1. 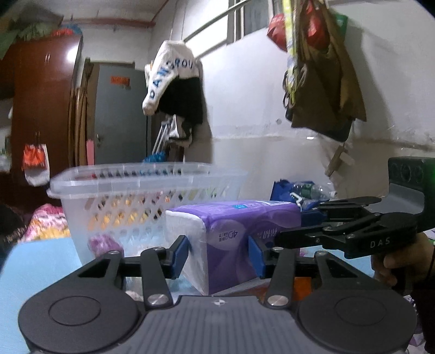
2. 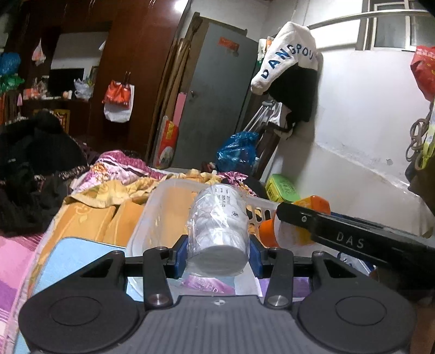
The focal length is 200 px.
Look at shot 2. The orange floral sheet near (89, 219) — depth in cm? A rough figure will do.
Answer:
62
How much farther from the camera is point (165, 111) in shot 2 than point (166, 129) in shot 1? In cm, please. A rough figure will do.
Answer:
45
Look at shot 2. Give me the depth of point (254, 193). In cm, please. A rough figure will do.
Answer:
122
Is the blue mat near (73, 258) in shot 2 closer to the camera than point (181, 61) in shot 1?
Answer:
Yes
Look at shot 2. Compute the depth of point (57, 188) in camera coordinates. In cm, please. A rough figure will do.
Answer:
73
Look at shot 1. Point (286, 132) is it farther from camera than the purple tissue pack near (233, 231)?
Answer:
Yes
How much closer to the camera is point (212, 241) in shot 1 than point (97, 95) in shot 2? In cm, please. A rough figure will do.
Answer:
171
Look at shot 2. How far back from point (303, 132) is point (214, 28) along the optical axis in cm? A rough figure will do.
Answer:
66
